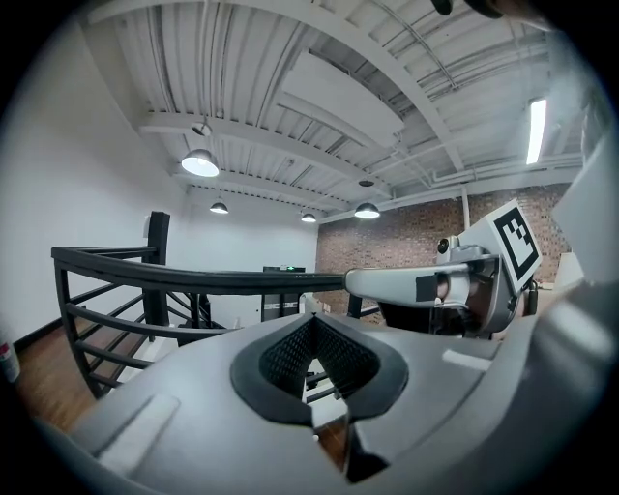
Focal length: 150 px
When the surface at (191, 157) and the surface at (388, 193) are compared by distance to the camera, the closer is the surface at (191, 157).
Of the surface at (257, 315) and the surface at (212, 246), the one in front from the camera's view is the surface at (212, 246).
The surface at (368, 112) sits 127 cm from the camera.
The estimated depth of the surface at (367, 163) from the camera is 283 cm.
The surface at (212, 246) and the surface at (388, 193) sit about 596 cm from each other.
